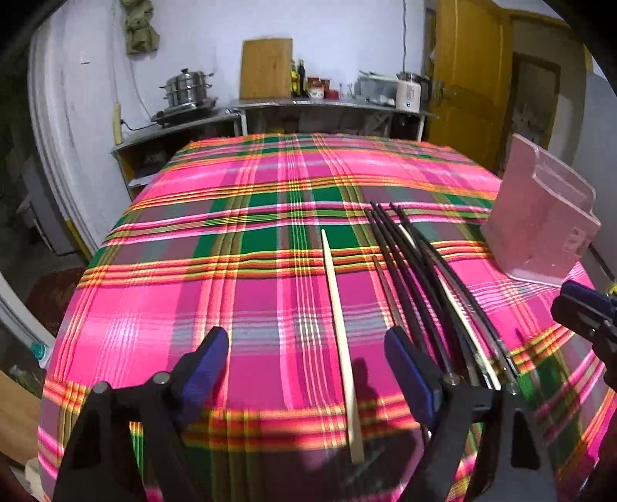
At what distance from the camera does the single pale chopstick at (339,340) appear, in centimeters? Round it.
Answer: 15
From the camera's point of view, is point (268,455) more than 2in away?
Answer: yes
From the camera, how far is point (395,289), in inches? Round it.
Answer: 7
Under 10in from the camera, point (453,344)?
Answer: yes
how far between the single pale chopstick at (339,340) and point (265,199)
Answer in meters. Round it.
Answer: 0.20
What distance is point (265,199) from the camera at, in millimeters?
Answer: 277
